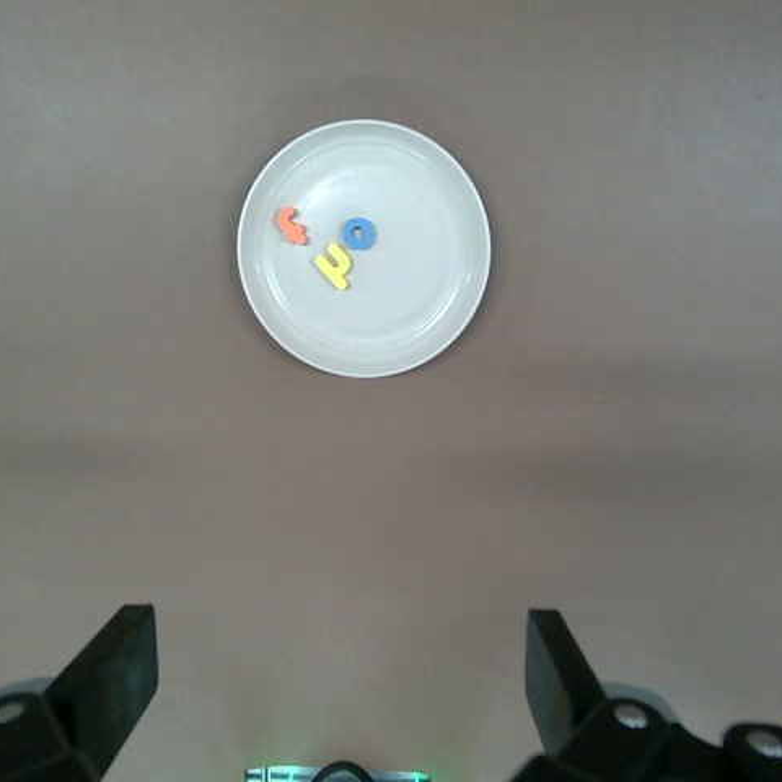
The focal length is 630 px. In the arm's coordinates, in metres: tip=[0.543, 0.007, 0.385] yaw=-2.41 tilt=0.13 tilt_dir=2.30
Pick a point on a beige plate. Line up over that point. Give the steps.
Beige plate: at (417, 334)
Where the gripper would land: (370, 354)
Gap right in the image ≈ 0.040 m
Gap up in the image ≈ 0.016 m
Image right, in the arm's axes = (cos(yaw), sin(yaw)) = (cos(-2.41), sin(-2.41)) = (-0.744, -0.668)
Image up, in the arm's axes = (-sin(yaw), cos(yaw)) = (0.668, -0.744)
Move = gap right × image right + gap up × image up = 0.040 × (-0.744, -0.668) + 0.016 × (0.668, -0.744) = (-0.019, -0.039) m
Goal = tip + move = (0.543, 0.007) + (-0.019, -0.039) = (0.524, -0.032) m
Distance to move = √((-0.019)² + (-0.039)²) = 0.043 m
Lined up to begin with (within 0.02 m)? 0.043 ≥ 0.02, so no
